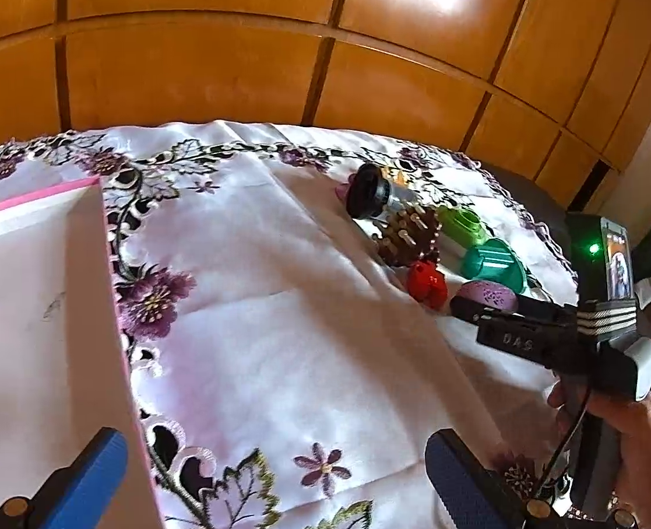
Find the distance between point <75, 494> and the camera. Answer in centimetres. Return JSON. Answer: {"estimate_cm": 5.6}
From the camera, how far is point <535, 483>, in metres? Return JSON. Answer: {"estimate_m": 0.189}
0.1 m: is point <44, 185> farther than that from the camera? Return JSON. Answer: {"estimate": true}
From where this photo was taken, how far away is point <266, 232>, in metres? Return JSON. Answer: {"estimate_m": 0.296}
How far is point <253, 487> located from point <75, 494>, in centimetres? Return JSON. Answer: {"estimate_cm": 10.9}
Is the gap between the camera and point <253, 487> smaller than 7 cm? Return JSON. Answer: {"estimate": false}
